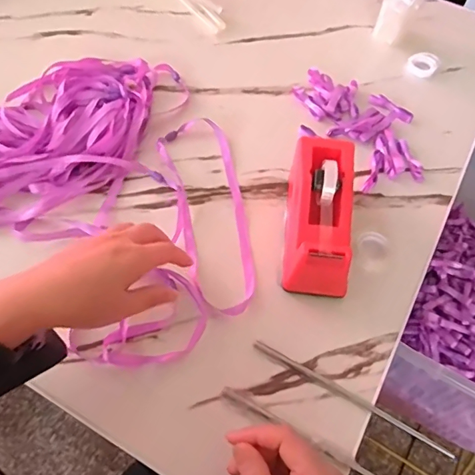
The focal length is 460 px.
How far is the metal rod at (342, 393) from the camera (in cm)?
39.0
